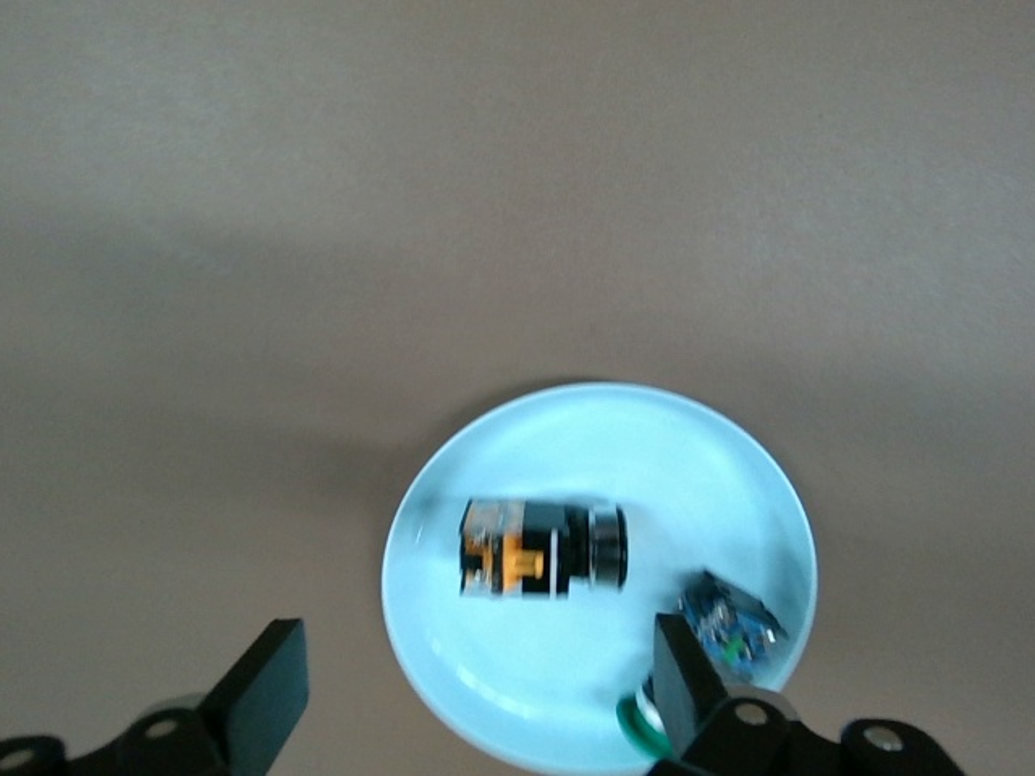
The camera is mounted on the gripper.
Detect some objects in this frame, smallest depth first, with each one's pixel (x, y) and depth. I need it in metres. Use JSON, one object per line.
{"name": "black and orange cylinder", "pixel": [536, 548], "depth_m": 0.244}
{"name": "light blue plate", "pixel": [537, 686], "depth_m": 0.293}

